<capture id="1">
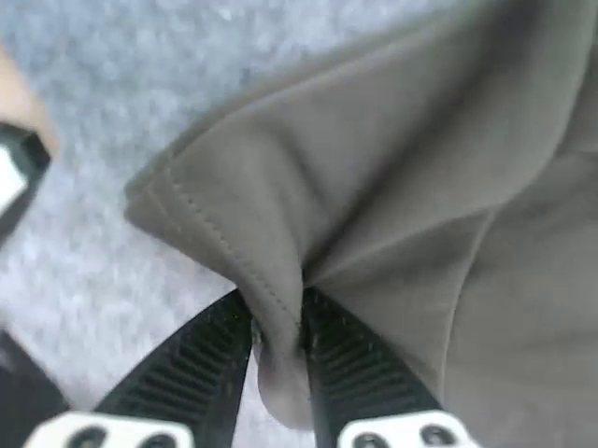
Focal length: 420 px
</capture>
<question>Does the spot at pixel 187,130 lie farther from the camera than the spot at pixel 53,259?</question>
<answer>no</answer>
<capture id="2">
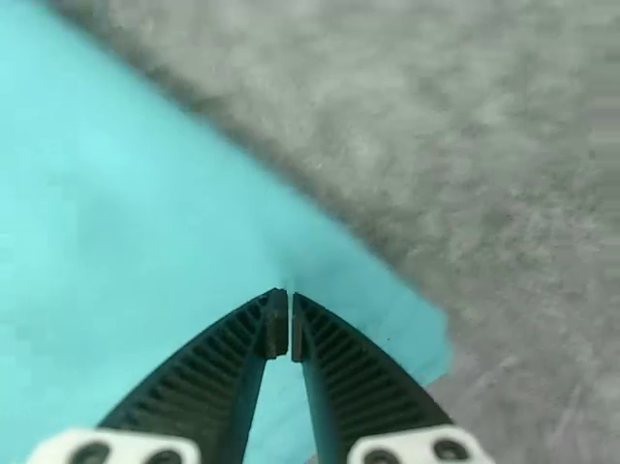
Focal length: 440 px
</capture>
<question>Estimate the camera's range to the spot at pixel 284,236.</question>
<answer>12.6cm</answer>
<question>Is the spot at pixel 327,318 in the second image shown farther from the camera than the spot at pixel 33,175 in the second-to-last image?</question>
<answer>yes</answer>
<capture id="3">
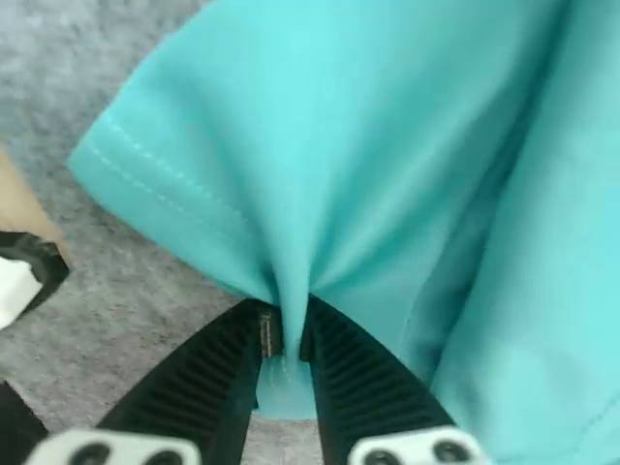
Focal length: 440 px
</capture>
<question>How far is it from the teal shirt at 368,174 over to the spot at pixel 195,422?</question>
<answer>6.2cm</answer>
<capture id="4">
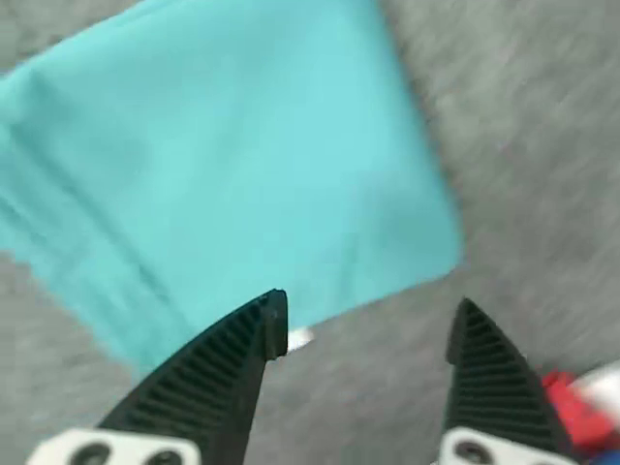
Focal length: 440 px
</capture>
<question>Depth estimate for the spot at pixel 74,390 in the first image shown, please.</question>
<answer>16.3cm</answer>
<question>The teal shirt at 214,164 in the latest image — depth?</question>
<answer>18.9cm</answer>
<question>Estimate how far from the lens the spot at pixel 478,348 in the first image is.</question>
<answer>12.6cm</answer>
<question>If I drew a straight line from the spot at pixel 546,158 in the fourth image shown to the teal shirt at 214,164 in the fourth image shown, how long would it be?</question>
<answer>15.2cm</answer>
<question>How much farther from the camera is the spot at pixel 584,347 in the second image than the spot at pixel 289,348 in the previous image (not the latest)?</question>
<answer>2.3cm</answer>
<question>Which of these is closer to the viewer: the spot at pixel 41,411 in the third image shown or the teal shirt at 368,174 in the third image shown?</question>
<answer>the teal shirt at 368,174 in the third image shown</answer>
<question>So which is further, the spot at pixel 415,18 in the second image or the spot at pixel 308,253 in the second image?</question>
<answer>the spot at pixel 308,253 in the second image</answer>
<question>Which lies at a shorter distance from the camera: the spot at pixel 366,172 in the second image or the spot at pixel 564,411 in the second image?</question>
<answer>the spot at pixel 366,172 in the second image</answer>
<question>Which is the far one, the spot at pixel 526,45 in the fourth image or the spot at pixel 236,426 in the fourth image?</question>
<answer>the spot at pixel 526,45 in the fourth image</answer>
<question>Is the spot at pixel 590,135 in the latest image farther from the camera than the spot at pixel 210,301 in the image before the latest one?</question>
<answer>yes</answer>
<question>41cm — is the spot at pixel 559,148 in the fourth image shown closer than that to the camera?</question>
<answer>yes</answer>
